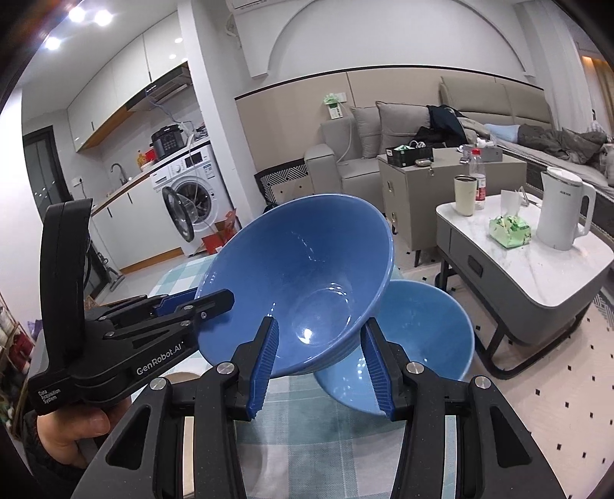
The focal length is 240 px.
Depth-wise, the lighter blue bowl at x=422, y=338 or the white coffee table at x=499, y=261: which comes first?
I'd say the lighter blue bowl.
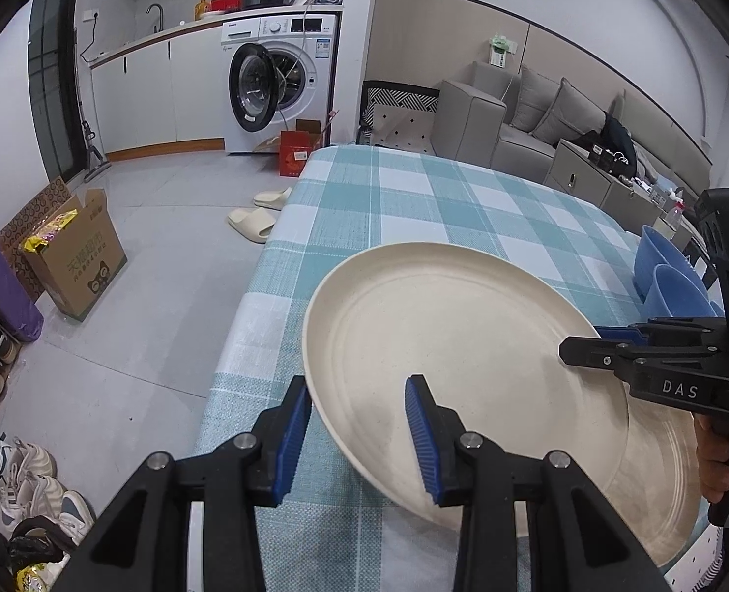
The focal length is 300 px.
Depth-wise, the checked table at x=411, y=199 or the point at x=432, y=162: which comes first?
I'd say the checked table at x=411, y=199.
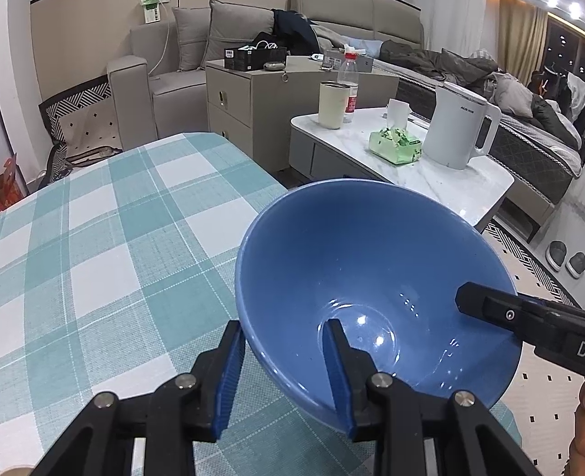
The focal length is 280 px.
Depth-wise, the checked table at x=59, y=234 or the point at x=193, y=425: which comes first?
I'd say the point at x=193, y=425.
